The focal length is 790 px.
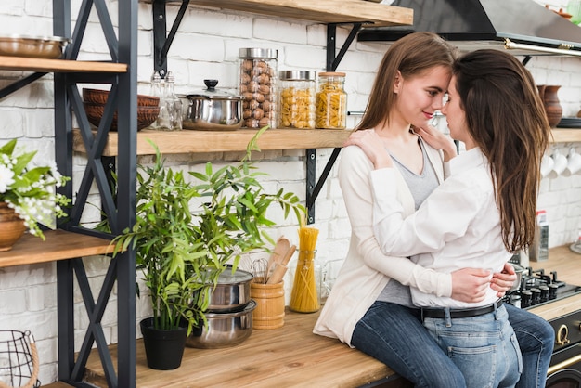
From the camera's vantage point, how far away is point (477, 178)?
2.10m

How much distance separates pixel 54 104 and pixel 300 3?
74 cm

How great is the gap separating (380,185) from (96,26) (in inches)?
34.9

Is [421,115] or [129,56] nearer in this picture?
[129,56]

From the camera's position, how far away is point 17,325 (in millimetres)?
2061

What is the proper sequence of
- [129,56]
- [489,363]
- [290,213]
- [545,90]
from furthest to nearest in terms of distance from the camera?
[545,90]
[290,213]
[489,363]
[129,56]

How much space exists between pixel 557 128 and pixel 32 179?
8.48ft

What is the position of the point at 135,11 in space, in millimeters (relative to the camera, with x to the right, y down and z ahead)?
(-350, -413, 1787)

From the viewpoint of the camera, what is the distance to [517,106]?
210 cm

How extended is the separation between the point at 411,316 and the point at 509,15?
1213 millimetres

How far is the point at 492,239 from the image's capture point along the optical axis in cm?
216

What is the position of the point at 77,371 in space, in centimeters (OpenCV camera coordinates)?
(-56, 47, 207)

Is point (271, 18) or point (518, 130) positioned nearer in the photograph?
point (518, 130)

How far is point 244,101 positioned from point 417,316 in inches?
32.6

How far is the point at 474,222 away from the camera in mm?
2127

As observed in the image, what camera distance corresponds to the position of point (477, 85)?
7.04 feet

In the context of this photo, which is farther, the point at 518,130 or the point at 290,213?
the point at 290,213

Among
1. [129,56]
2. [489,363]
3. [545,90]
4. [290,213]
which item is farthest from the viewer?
[545,90]

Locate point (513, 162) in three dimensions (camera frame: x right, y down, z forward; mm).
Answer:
(595, -83, 2104)

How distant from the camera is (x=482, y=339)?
221 cm

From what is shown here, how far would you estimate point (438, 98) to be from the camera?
7.83 ft

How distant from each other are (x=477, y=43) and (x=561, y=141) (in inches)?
33.8

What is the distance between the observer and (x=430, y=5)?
9.33ft
